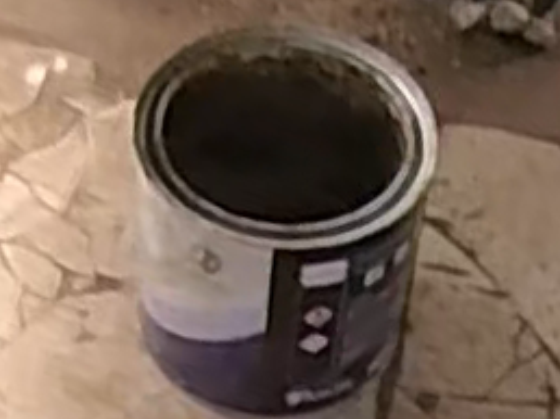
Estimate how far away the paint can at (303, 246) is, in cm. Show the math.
Edges: (281, 28), (281, 416)
Actual size ≈ 20.6 cm
Size in the image = 416 − 28 = 388 px
Focal length ≈ 1440 px
Depth = focal length × actual size ÷ size in the image = 1440 × 20.6 ÷ 388 = 76.5 cm
